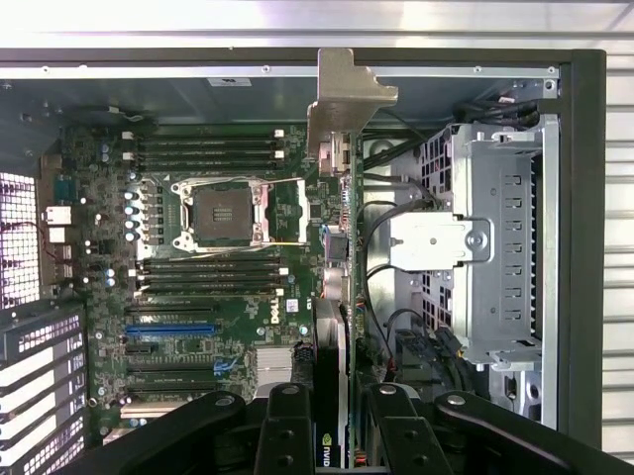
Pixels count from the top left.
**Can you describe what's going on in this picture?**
An open desktop computer case is seen from above, with its green motherboard, processor socket and memory slots exposed on the left and a metal bay with black cables on the right. A black gripper reaches in from the bottom and holds a graphics card upright, edge-on to the camera, with its metal bracket at the top.

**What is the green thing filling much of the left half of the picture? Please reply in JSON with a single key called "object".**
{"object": "motherboard"}

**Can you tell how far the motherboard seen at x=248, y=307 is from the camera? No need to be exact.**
40 cm or so.

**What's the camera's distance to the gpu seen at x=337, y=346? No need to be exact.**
The depth is 13 cm.

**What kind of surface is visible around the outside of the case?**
It is a pale, silvery surface with ridges or slats along the right side.

